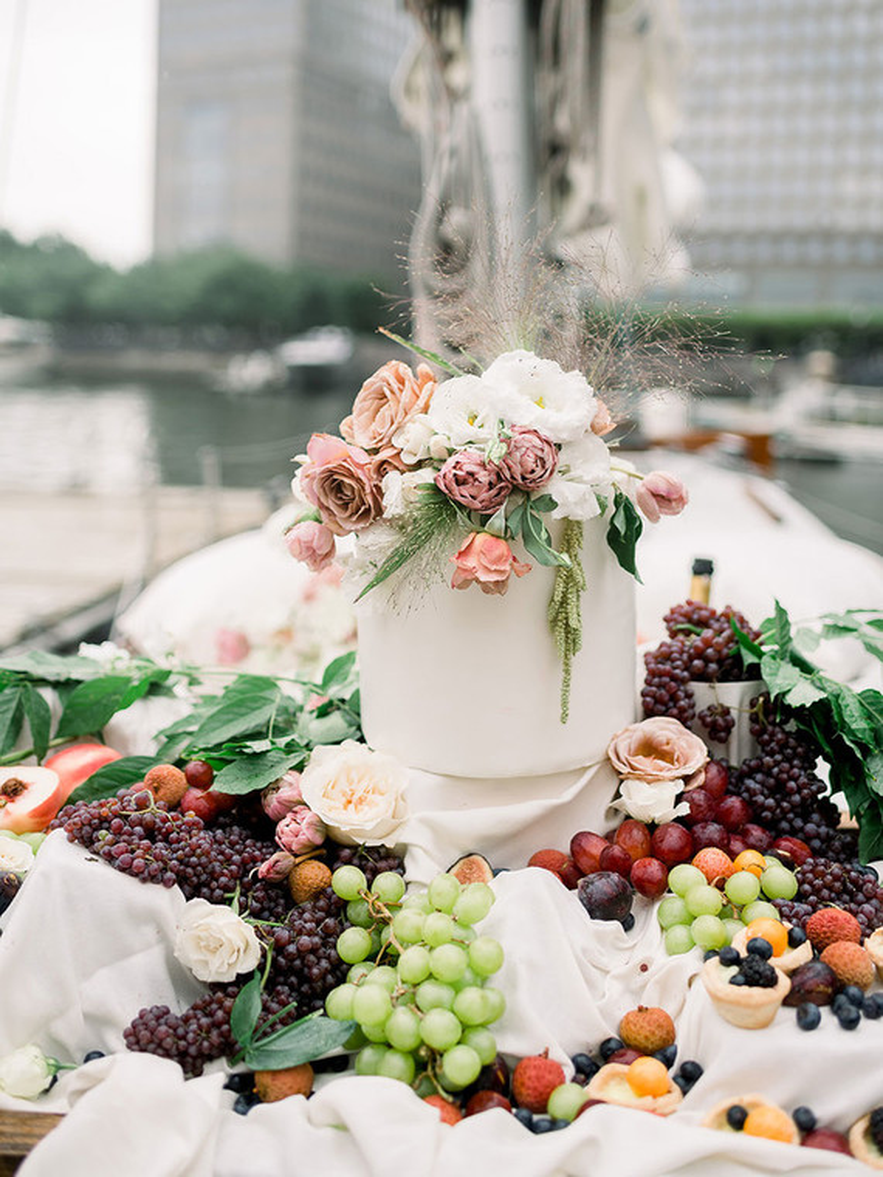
Operator: Can you estimate how far the green grape cluster at [419, 977] is from the white lisianthus flower at [541, 395] (cm)?
Robot: Roughly 35.5 cm.
Operator: Can you estimate how far the red grape cluster at [696, 663] is from the cake top floral arrangement at [477, 482] (cm)?
Robot: Roughly 25.0 cm.
Operator: Can you estimate how far the white cake tier at [499, 674] is from the mini fruit tart at [753, 1118] (cm)?
Robot: Roughly 29.5 cm.
Operator: Can you estimate how far pixel [467, 330] is from pixel [798, 720] (cm)?
Robot: Roughly 34.7 cm.
